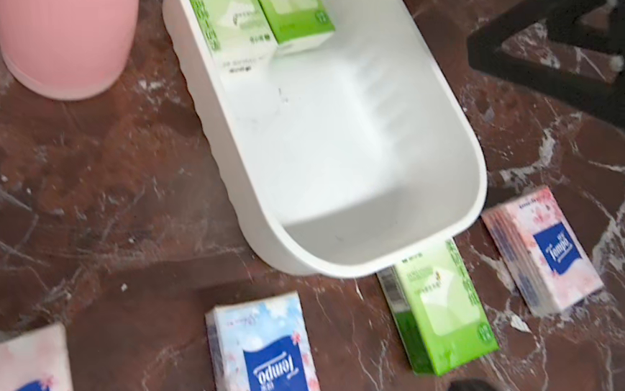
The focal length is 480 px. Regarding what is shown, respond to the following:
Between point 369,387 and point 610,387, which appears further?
point 610,387

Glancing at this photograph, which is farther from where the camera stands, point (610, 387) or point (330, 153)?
point (610, 387)

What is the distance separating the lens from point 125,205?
11.18 inches

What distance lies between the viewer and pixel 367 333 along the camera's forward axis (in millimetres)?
339

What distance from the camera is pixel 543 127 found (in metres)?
0.490

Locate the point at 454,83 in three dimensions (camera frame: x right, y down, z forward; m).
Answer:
(0.121, -0.094, 0.454)

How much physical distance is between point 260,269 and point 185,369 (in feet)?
0.237

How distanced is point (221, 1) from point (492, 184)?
261 mm

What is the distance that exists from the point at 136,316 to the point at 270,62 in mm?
195

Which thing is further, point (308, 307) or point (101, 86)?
point (308, 307)

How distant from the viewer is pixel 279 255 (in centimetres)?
27.7

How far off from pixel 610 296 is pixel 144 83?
1.305ft

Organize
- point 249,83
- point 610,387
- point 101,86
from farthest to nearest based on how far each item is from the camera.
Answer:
point 610,387 > point 249,83 > point 101,86

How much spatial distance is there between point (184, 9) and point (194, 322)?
171mm

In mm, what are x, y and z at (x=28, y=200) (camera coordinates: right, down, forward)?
(-165, 4, 257)

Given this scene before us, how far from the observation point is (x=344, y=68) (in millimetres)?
391

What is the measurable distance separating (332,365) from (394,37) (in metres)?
0.213

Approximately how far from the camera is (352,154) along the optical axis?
373mm

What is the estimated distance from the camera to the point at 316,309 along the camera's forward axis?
327 mm

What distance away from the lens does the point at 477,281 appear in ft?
1.299

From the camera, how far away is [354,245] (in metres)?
0.344

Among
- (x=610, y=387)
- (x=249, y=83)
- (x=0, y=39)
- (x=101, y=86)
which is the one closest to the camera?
(x=0, y=39)

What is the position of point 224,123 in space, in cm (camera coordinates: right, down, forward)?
(-5.0, -3.8, 26.4)
